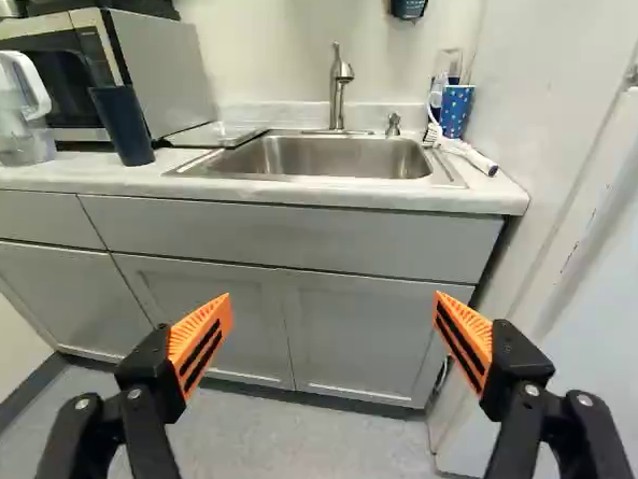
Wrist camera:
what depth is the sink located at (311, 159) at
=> 36.6 inches
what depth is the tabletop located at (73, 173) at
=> 24.2 inches
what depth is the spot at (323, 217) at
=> 20.3 inches
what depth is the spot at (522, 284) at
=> 16.9 inches
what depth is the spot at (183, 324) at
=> 5.7 inches
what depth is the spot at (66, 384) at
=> 41.7 inches
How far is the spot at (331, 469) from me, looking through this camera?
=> 30.5 inches
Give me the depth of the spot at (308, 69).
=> 36.6 inches
